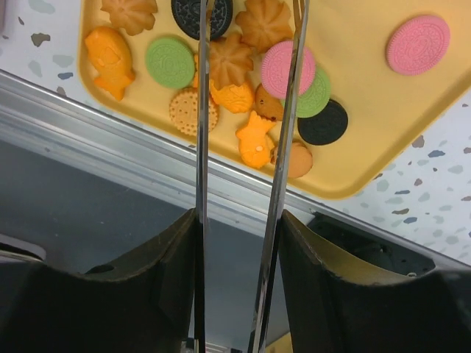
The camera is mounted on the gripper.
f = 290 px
Carrying the black disc at (321,129) to the green disc at (169,58) means a horizontal move to the left in the frame.
In the frame, the green disc at (169,58) relative to the yellow plastic tray at (390,107) is on the left.
The pink disc at (417,45) sits, compared with the green disc at (169,58), to the right in the photo.
The vertical direction in the picture that takes the pink disc at (417,45) to the black disc at (321,129) is down.
